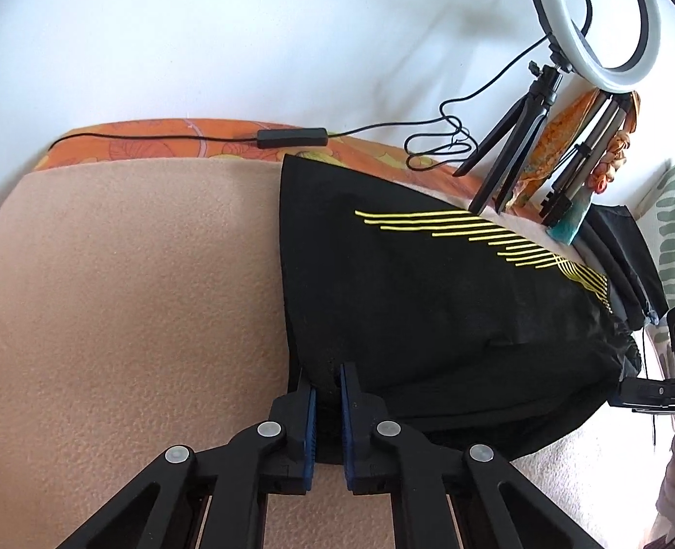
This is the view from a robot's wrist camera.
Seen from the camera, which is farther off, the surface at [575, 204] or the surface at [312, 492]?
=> The surface at [575, 204] is further.
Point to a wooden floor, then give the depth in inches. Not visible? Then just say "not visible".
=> not visible
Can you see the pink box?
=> No.
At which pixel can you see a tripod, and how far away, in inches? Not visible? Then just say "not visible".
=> [543, 93], 8.6 inches
